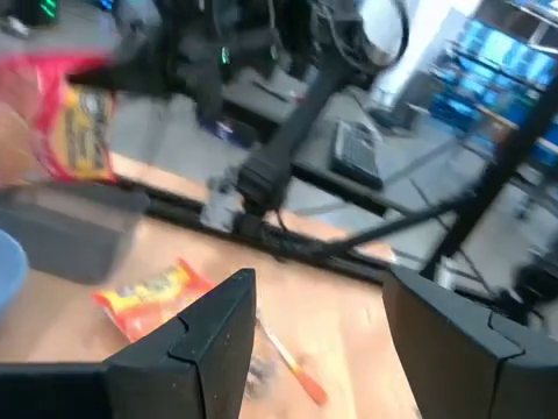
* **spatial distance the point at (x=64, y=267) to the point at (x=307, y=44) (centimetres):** 40
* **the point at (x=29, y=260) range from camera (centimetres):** 46
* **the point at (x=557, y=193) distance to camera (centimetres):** 402
